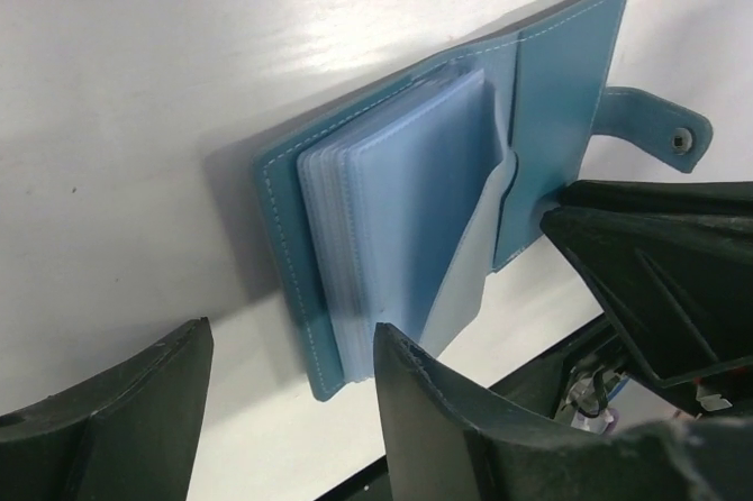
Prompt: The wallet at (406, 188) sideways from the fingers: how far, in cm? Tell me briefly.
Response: That's 3.2 cm to the right.

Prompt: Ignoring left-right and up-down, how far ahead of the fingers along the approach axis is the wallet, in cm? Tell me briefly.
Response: Roughly 2.7 cm ahead of the tips.

